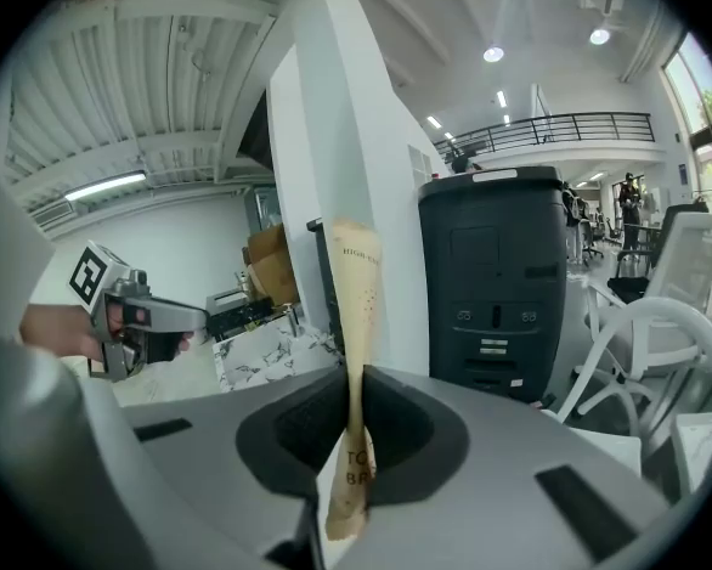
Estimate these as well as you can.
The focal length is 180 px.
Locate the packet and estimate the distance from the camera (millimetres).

(x=360, y=294), 122 mm

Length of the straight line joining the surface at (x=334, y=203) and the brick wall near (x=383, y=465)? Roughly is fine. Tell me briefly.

I don't see any brick wall in this image.

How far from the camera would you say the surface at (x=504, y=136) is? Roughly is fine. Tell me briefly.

I'd say 3123 mm.

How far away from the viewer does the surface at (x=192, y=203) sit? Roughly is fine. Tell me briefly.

Looks like 2558 mm.

